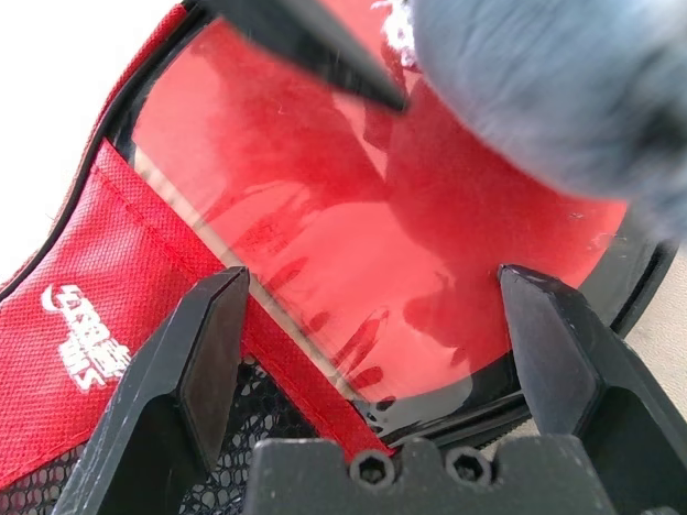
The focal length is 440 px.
Distance of the spot at pixel (442, 420) from the lens?

roughly 0.114 metres

Distance of the spot at pixel (573, 458) from the lens?

roughly 0.057 metres

Distance of the spot at pixel (308, 69) from the lens?

roughly 0.096 metres

Distance of the spot at pixel (80, 340) from the lens?

roughly 0.118 metres

Distance of the spot at pixel (370, 154) from the lens?

roughly 0.130 metres

